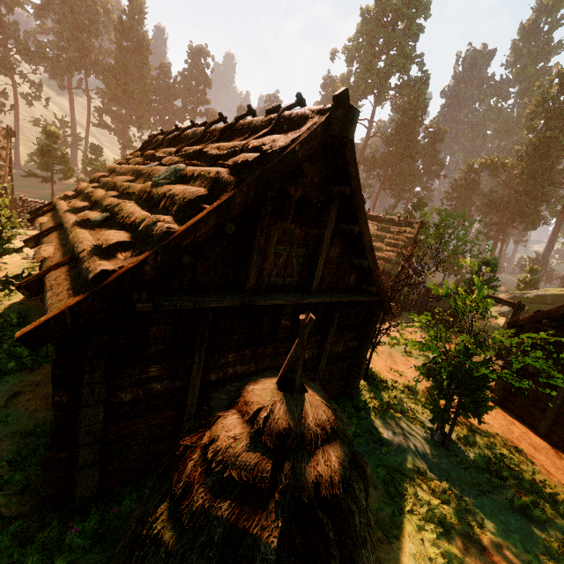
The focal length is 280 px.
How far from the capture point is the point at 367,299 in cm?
859

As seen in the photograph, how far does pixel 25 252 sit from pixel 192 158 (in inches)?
685

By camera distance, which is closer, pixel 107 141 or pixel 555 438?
pixel 555 438

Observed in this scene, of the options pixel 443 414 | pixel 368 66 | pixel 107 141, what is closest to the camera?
pixel 443 414

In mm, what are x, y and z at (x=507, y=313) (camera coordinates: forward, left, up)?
(35219, -28120, -3907)

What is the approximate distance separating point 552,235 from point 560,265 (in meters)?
48.0

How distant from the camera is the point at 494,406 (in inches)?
324

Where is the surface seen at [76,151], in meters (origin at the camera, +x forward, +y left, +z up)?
(57.56, 42.00, 26.71)

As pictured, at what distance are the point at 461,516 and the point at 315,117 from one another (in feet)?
30.2

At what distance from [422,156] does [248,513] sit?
69.5m

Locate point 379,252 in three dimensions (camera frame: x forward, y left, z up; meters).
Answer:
(24.89, -8.60, 2.61)

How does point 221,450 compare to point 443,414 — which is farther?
point 443,414

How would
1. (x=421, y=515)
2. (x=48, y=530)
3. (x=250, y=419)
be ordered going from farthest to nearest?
1. (x=421, y=515)
2. (x=48, y=530)
3. (x=250, y=419)

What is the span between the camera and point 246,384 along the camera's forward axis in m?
3.42

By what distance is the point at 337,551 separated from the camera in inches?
104

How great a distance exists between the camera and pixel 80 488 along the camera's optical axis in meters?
4.53

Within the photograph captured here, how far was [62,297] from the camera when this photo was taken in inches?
167

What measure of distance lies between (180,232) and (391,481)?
730 cm

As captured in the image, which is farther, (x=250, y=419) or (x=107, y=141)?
(x=107, y=141)

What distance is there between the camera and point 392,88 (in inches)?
2090

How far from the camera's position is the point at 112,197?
26.0ft

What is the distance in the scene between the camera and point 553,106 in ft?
144

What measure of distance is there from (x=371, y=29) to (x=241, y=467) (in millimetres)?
70345
